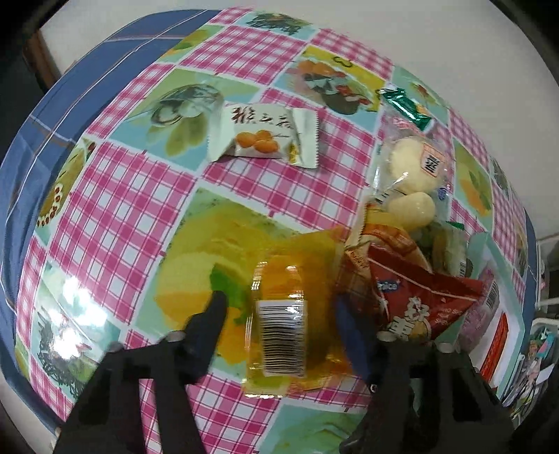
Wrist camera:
camera to the surface at [179, 201] distance pls
around 139mm
Measure how far the surface at [126, 256] and the surface at [213, 246] are from each other.
around 66mm
At what distance from the camera does the surface at [126, 256] appear?
around 124mm
